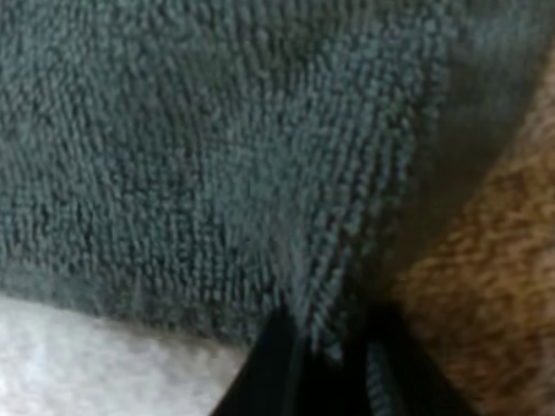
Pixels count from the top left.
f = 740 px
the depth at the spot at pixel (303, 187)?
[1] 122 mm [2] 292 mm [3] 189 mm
[1] 122 mm
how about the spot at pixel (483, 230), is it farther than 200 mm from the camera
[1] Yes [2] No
[2] No
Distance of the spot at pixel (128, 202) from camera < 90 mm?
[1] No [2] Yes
[1] No
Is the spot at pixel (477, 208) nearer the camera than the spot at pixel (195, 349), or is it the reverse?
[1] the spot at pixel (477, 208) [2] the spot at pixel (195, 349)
[1] the spot at pixel (477, 208)
